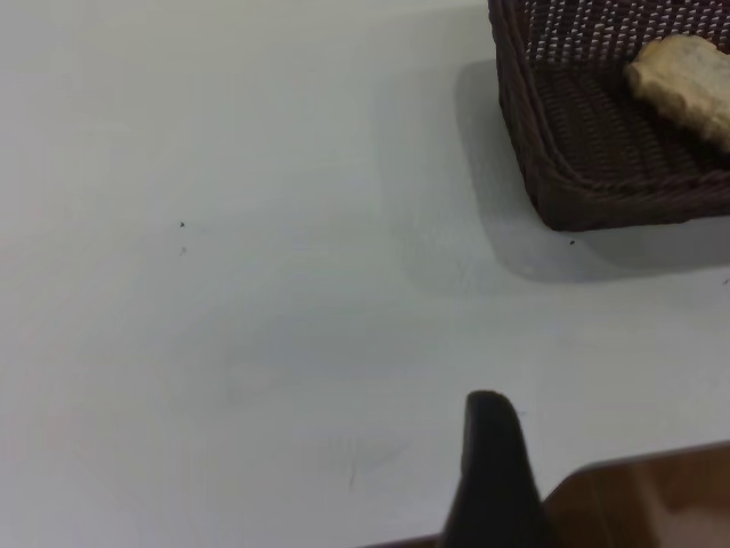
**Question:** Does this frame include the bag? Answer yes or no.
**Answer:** no

